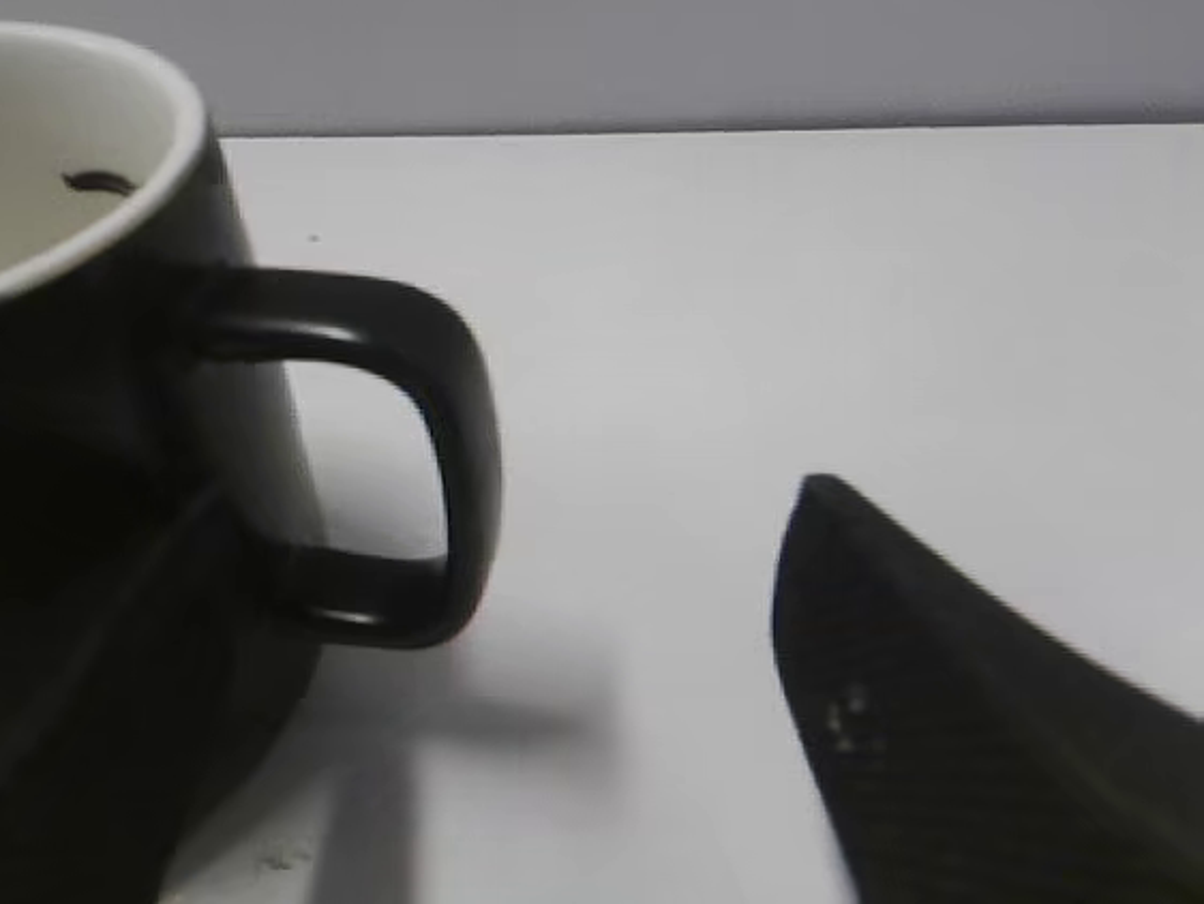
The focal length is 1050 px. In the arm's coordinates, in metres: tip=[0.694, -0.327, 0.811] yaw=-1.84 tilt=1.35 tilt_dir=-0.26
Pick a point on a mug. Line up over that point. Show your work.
Mug: pixel (26, 455)
Where the gripper would land: (521, 770)
Error right in the picture: about -0.045 m
Error up in the picture: about -0.007 m (as if seen from straight overhead; perspective puts the point's pixel above the landing spot)
Picture right, in the arm's axes = (cos(yaw), sin(yaw)) = (cos(-1.84), sin(-1.84)) = (-0.266, -0.964)
Picture up, in the arm's axes = (-sin(yaw), cos(yaw)) = (0.964, -0.266)
Move = error right * picture right + error up * picture up = -0.045 * (-0.266, -0.964) + (-0.007) * (0.964, -0.266) = (0.005, 0.045) m
Target = tip + move = (0.694, -0.327) + (0.005, 0.045) = (0.699, -0.282) m
Distance to move = sqrt(0.005^2 + 0.045^2) = 0.045 m
Lined up to begin with (within 0.02 m)? 0.045 >= 0.02, so no
